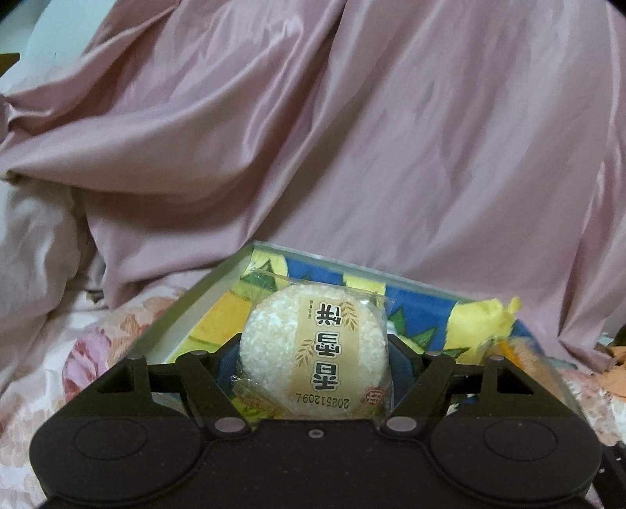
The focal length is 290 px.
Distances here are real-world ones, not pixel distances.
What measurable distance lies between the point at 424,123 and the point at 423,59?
109 millimetres

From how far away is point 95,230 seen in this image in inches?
9.25

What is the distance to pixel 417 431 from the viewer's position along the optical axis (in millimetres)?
54

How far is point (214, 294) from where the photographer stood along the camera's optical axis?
10.55 inches

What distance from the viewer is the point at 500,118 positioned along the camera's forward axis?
0.296 meters

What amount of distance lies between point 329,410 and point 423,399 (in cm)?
4.9

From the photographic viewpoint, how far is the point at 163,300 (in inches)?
10.01

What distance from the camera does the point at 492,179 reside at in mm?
332

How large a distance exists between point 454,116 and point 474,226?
6.32 inches

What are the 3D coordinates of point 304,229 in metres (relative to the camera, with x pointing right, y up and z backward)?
(-0.016, 0.059, -0.416)

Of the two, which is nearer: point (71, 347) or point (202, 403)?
point (202, 403)

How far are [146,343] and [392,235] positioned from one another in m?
0.343

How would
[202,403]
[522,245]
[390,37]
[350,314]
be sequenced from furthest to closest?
[522,245] > [390,37] > [350,314] > [202,403]

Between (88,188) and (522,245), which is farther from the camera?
(522,245)

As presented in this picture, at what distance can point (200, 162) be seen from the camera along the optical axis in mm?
245

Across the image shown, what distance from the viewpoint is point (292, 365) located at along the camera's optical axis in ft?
0.355

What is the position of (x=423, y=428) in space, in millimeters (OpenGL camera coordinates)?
(24, -35, -55)

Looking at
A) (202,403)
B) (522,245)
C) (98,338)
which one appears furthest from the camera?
(522,245)

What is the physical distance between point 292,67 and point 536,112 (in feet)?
1.067

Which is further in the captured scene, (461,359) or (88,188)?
(461,359)

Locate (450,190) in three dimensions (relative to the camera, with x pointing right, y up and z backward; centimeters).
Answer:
(18.5, 11.1, -36.2)

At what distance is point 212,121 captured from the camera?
232 mm

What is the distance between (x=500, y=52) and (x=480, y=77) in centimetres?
5.8
